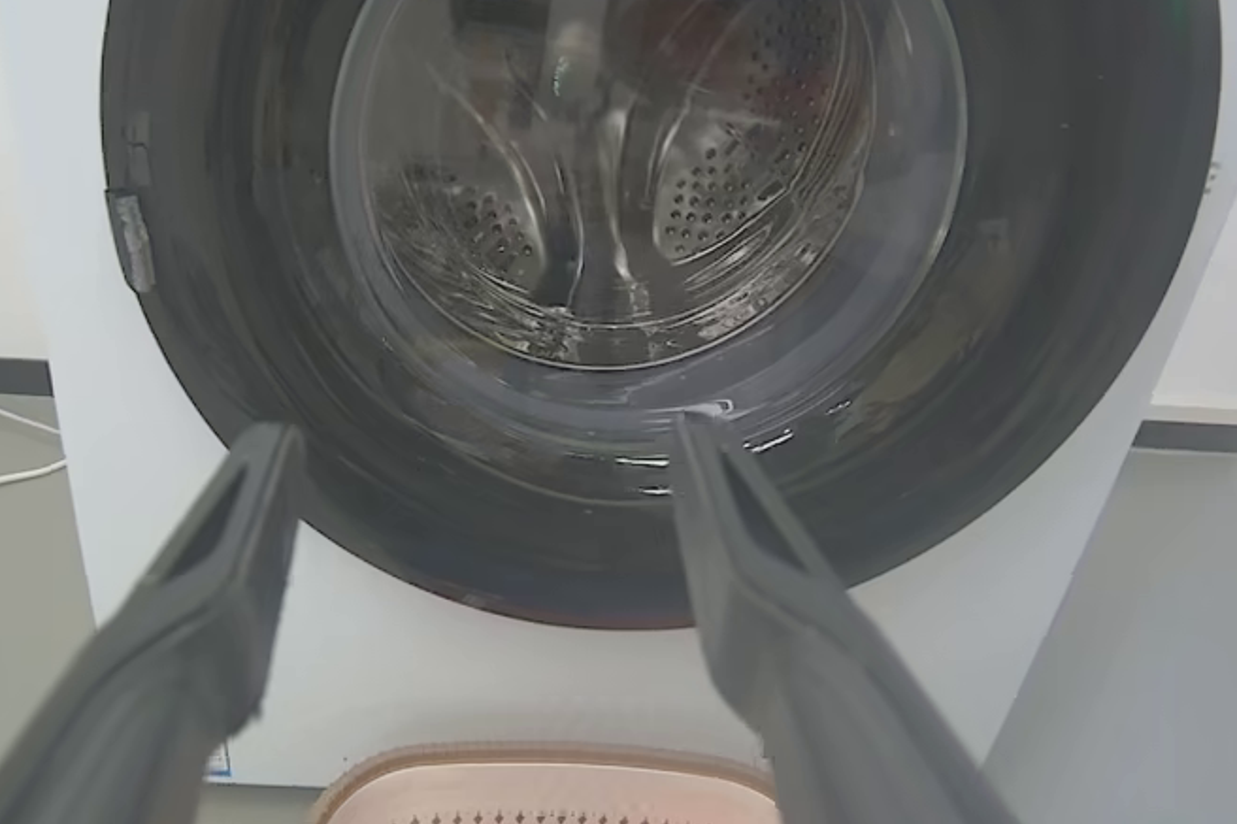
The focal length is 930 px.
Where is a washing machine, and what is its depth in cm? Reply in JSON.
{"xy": [613, 72], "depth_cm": 46.6}
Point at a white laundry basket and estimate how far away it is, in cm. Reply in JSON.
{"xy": [545, 807], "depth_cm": 56.4}
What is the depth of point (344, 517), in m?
0.498
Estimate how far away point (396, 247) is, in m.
0.497
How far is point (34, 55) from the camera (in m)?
0.418
